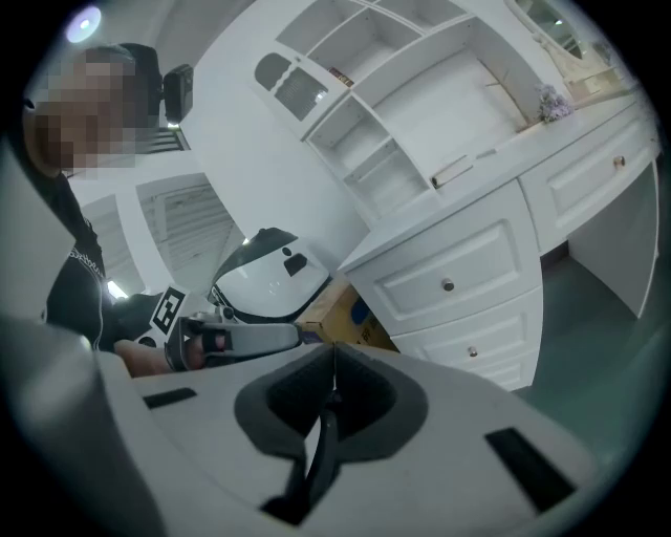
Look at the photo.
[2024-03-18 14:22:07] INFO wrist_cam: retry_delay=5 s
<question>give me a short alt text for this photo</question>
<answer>fisheye view of gripper near white desk</answer>
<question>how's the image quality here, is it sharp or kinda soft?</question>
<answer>a bit soft and hazy</answer>
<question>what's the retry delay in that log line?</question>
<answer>5 s</answer>
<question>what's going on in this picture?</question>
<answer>a fisheye camera looks past a dark gripper toward a white desk with drawers and shelves, with a person whose face is pixelated on the left.</answer>
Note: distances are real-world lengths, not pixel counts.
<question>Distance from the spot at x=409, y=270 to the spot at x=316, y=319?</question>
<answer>~28cm</answer>
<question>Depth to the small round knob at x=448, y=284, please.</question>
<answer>~27cm</answer>
